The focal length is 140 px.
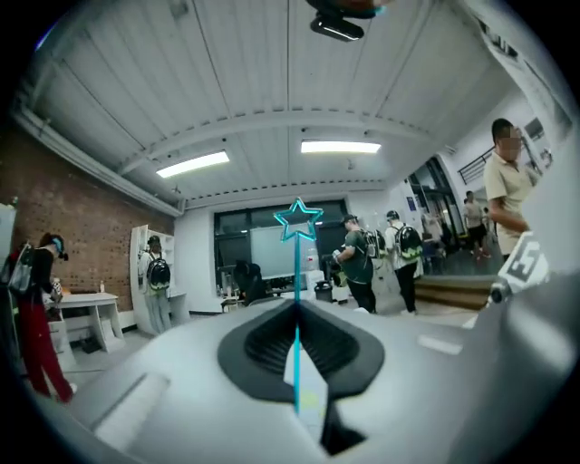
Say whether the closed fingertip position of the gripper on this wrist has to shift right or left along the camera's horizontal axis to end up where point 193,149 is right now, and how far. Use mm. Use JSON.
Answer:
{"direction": "left", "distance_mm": 1569}

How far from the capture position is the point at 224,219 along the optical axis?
136.00 inches

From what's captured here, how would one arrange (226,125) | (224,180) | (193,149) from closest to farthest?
1. (226,125)
2. (193,149)
3. (224,180)

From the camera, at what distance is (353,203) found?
332.3 centimetres

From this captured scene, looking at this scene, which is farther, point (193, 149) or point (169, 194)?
point (169, 194)

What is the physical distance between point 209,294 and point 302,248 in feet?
7.977

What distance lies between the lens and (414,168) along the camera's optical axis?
97.04 inches

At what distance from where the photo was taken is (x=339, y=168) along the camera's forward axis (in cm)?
272.8

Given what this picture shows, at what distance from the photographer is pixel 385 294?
2377 millimetres

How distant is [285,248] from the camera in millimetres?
3289

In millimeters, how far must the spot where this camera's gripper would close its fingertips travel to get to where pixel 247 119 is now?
1961

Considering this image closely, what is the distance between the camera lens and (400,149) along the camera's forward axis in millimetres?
2071

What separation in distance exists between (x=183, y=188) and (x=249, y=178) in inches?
61.67

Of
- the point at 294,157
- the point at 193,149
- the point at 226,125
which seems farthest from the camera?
the point at 294,157

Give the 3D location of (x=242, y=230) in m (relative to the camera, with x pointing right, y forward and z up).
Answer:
(-1.334, 3.391, 0.017)

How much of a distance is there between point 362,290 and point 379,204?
2.671 metres

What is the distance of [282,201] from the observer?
3.360 m

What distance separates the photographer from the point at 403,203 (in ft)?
11.088

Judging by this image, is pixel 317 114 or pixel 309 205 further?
pixel 309 205

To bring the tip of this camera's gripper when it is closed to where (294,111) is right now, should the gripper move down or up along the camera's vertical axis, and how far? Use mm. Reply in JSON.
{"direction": "up", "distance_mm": 1573}

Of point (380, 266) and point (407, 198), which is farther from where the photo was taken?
point (407, 198)

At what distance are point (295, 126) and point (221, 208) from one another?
104.35 inches

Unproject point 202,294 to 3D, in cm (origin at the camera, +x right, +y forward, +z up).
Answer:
(-211.9, 265.1, -145.6)

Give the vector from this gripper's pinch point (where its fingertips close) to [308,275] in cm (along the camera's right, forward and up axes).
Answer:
(27.7, 251.0, -81.4)

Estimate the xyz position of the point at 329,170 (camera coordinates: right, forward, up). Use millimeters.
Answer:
(774, 2807, 1332)

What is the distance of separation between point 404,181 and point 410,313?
3.937 m

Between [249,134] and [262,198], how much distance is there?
5.238 feet
